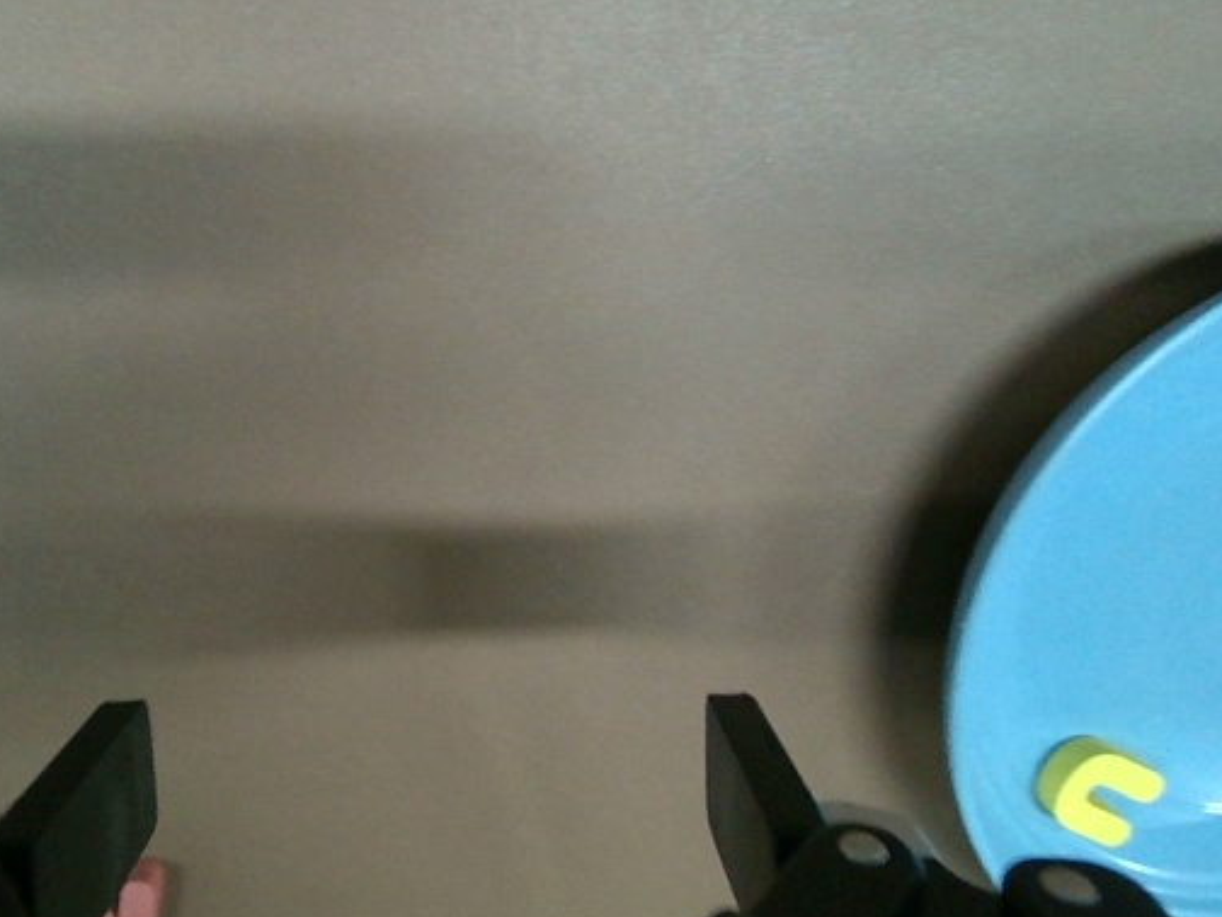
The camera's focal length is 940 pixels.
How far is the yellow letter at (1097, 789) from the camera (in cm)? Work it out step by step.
Physical span ≈ 2.4 cm
Edge pixels: (1076, 833), (1117, 751)
Span in pixels = √((1117 - 1076)² + (833 - 751)²) = 92 px
Distance from the camera = focal length · physical span / span in pixels = 940 · 2.4 / 92 = 24.5 cm
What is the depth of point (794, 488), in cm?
21.8
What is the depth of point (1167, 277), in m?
0.210
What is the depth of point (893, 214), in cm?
20.3
